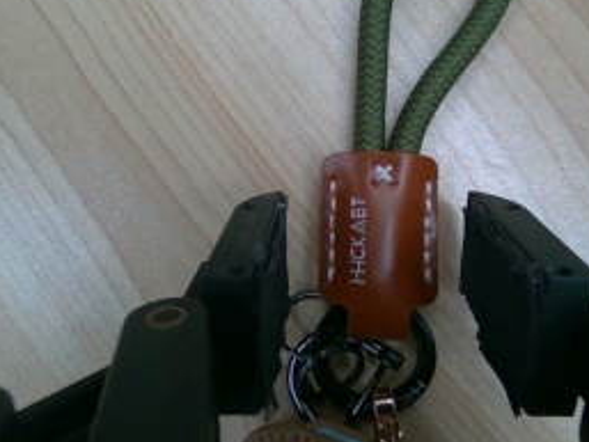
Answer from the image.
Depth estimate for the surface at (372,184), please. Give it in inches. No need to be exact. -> 4 inches
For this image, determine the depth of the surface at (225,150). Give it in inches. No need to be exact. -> 5 inches
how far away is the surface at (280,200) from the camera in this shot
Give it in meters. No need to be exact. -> 0.11 meters
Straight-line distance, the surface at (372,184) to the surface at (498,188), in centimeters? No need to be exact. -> 3 centimeters
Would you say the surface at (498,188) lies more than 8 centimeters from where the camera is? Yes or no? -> yes
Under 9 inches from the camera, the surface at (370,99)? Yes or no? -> yes
